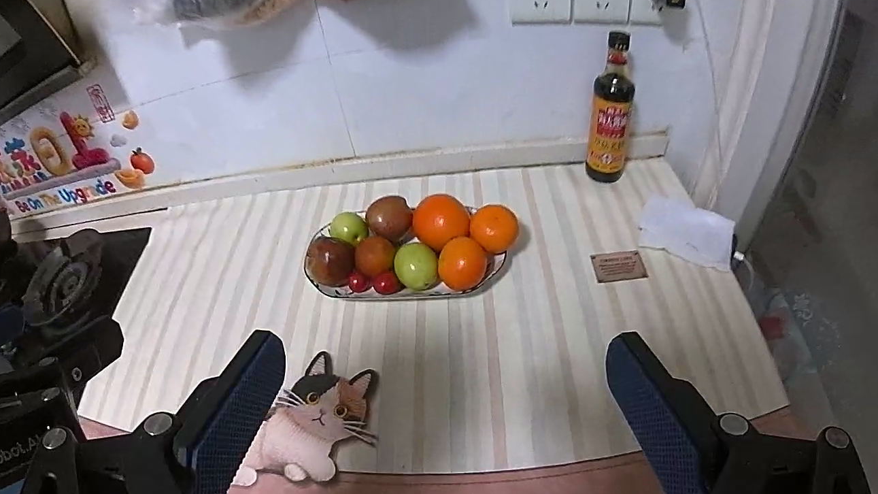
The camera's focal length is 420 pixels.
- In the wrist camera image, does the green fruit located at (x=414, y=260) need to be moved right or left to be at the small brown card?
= right
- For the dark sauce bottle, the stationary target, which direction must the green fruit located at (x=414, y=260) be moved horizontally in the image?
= right
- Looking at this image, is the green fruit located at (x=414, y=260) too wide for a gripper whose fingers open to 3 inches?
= No
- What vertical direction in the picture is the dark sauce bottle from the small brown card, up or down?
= up
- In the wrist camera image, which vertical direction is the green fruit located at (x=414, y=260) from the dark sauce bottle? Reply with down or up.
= down
